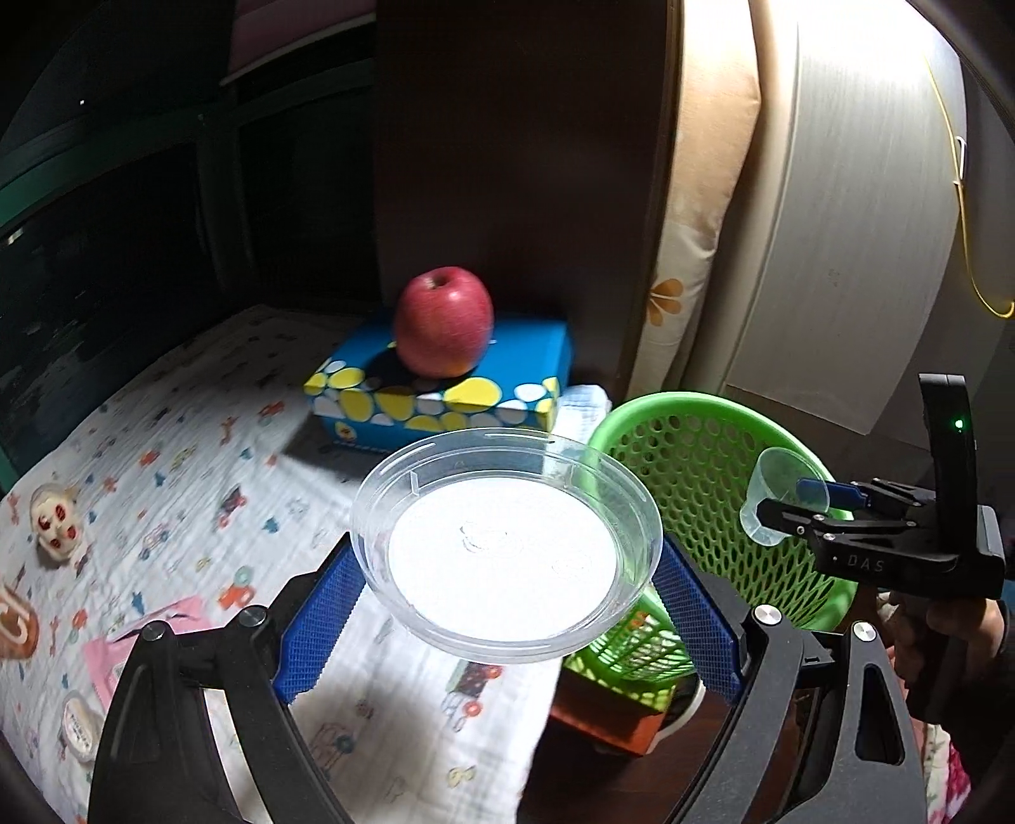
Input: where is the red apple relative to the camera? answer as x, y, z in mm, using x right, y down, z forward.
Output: (-45, -91, 275)
